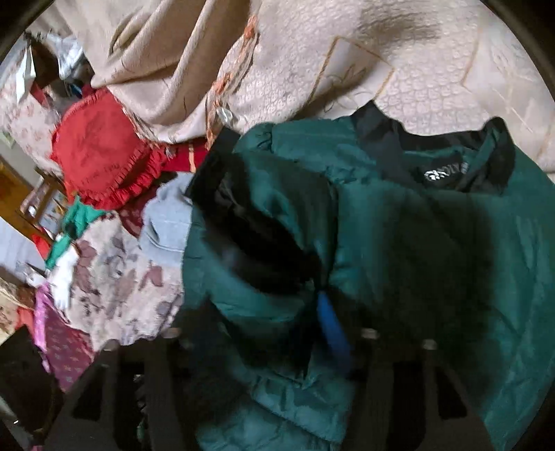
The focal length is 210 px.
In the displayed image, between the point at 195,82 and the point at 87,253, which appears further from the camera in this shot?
the point at 87,253

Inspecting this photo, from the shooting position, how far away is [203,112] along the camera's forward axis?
24.9 cm

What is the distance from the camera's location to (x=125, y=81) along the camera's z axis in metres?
0.24

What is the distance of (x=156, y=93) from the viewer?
0.26 metres

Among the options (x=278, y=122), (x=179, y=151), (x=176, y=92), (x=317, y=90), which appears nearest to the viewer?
(x=317, y=90)

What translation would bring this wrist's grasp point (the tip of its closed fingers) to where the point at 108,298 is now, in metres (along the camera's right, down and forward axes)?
(-0.361, 0.101, 0.228)

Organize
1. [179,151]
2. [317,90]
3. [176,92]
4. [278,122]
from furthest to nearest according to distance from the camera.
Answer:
[179,151]
[176,92]
[278,122]
[317,90]

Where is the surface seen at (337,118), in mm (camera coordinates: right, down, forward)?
(66, -116, 178)

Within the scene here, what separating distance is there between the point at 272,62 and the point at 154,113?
0.22 m

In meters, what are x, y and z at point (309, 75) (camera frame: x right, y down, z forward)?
(0.036, -0.145, 0.149)

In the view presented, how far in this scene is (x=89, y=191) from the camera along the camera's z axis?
39.2cm

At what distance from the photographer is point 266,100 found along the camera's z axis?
0.631ft

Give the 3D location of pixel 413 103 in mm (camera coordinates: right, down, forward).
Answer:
(135, -125, 135)

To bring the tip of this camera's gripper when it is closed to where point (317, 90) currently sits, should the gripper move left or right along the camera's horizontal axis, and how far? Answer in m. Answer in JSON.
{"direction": "right", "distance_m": 0.045}

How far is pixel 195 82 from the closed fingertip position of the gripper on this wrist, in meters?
0.32

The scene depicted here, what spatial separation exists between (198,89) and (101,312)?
1.588 feet

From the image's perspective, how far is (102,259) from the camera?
39.2cm

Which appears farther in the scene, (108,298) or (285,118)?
(108,298)

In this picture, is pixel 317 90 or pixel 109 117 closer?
pixel 317 90

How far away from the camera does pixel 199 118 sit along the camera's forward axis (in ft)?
0.85

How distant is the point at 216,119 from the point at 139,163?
0.25m

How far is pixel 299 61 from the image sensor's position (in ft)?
0.48

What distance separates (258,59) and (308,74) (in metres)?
0.08

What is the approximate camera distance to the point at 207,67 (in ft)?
0.73

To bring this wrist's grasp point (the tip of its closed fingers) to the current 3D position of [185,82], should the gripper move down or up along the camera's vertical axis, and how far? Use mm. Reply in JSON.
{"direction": "up", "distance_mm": 270}

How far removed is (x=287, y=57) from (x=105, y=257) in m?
0.52

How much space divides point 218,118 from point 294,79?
0.13 m
